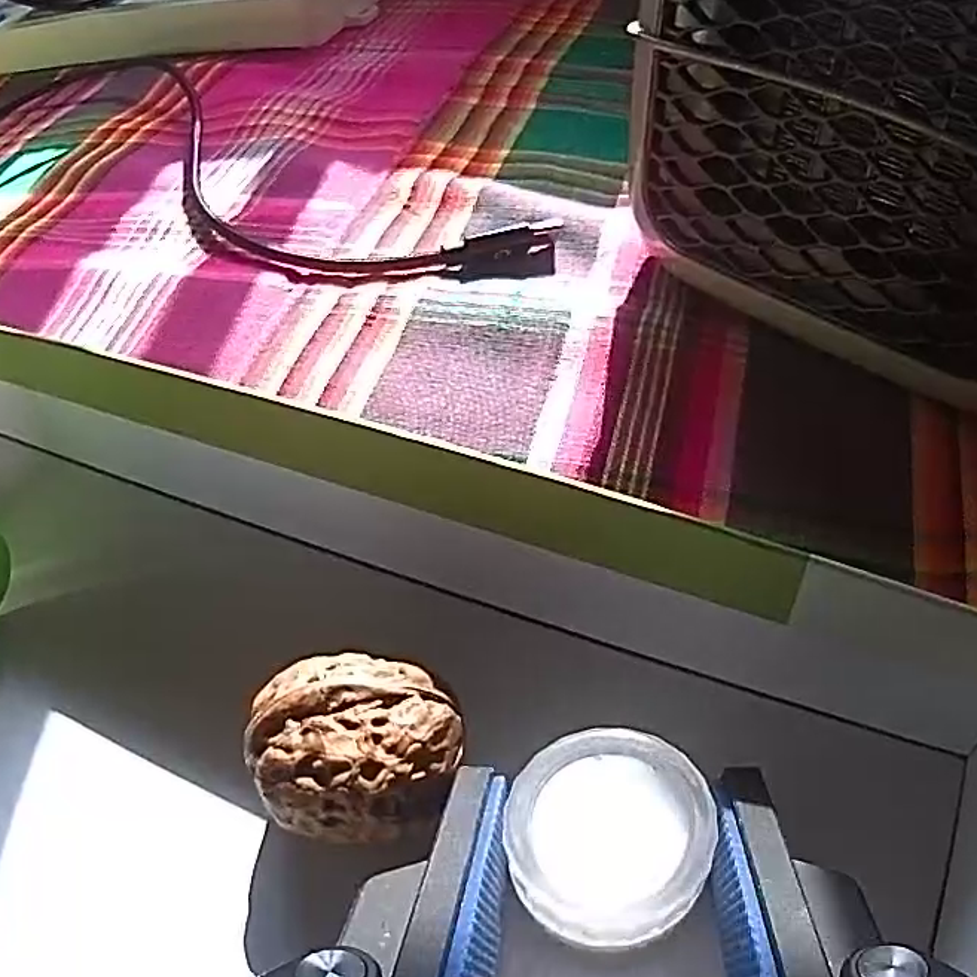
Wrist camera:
- If the grey fan heater tows the walnut behind it, which way is the pair heading in the image, left or right?
(A) left (B) right
- (B) right
- A list of the two items meant to run from right to left was accidentally written left to right. Which item heads that mistaken list, the grey fan heater or the walnut?
(A) the walnut (B) the grey fan heater
- (A) the walnut
